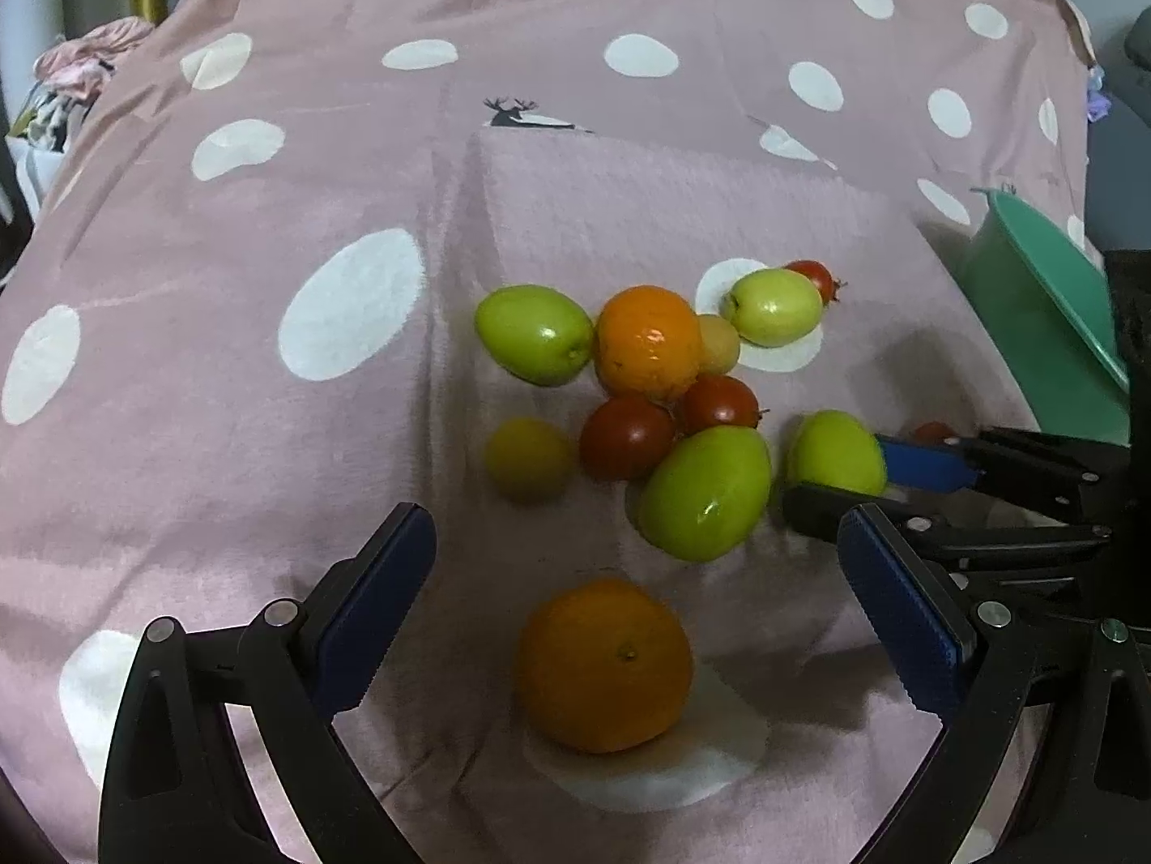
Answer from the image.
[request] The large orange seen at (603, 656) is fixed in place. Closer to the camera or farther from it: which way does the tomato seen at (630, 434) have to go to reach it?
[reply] Closer
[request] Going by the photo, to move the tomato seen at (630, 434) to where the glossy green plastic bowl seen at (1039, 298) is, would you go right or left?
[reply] Right
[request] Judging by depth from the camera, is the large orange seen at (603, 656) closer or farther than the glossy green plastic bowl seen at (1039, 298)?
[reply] Closer
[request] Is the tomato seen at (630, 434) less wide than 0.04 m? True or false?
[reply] True
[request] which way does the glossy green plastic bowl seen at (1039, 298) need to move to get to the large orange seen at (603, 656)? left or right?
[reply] Left
